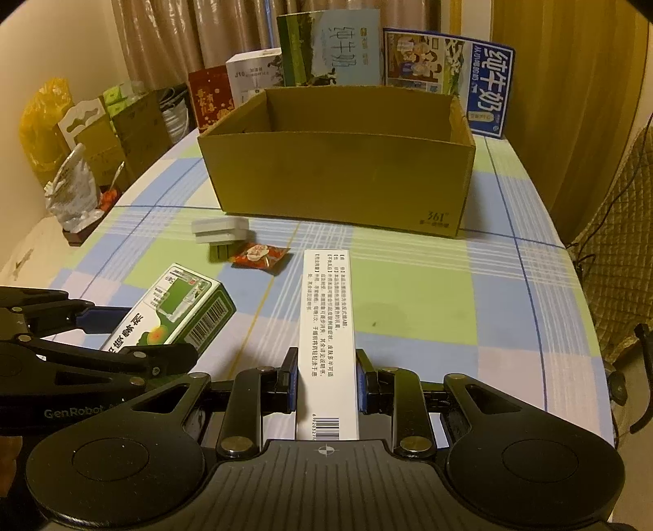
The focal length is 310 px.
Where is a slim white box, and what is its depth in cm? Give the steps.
Location: (326, 326)
Edges: (298, 344), (355, 344)
Span in pixels = 355 - 298 = 57 px
Actual span: about 2.4 cm
Distance from the camera = focal length * actual span / span in pixels = 310 * 2.4 / 57 = 13.1 cm
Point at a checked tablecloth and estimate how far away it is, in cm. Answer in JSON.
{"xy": [408, 294], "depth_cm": 30.9}
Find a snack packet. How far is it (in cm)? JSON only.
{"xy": [259, 257], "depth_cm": 34.0}
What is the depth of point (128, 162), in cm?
100.5
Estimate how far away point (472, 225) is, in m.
0.372
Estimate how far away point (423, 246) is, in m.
0.355
